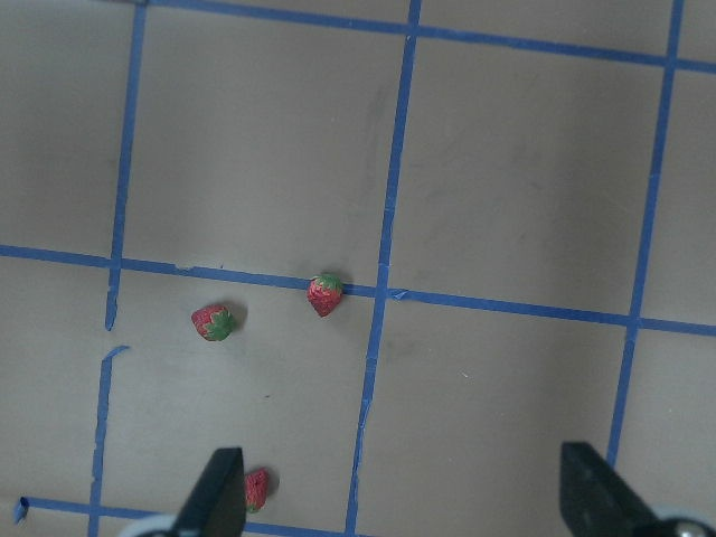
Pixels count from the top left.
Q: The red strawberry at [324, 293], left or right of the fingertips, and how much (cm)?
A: Should be 4.5 centimetres to the left.
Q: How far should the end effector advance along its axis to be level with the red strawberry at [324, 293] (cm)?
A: Around 29.0 centimetres to go.
